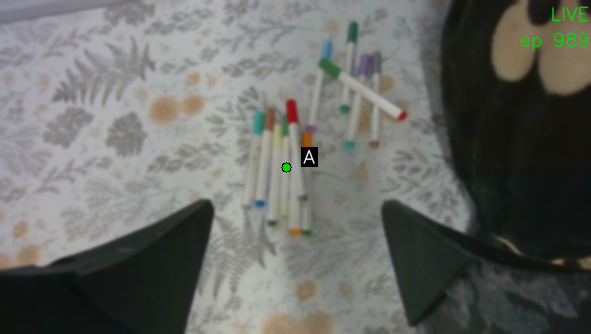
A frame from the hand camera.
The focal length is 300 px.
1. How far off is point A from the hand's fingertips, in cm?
About 20.6 cm
